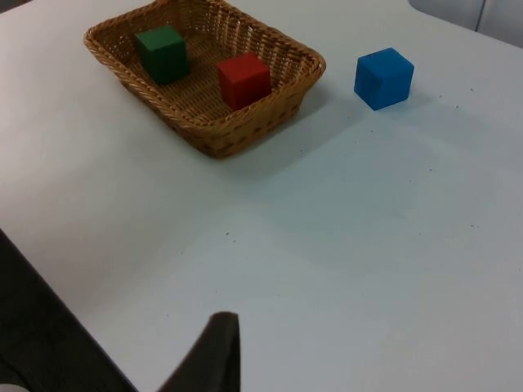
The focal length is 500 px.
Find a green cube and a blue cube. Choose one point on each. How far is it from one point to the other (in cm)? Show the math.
Green cube: at (162, 51), depth ~ 63.4 cm
Blue cube: at (384, 73), depth ~ 59.2 cm
Gap across the image ~ 27.3 cm
Depth gap = 63.4 - 59.2 = 4.2 cm
Distance = sqrt(gap across the image**2 + depth gap**2) = sqrt(27.3**2 + 4.2**2) = 27.6 cm
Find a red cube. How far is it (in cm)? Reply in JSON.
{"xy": [243, 75], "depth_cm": 57.7}
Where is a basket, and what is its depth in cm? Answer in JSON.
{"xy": [218, 33], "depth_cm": 70.8}
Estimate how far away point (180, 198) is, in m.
0.541
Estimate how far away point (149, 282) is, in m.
0.469
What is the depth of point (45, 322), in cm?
135.2
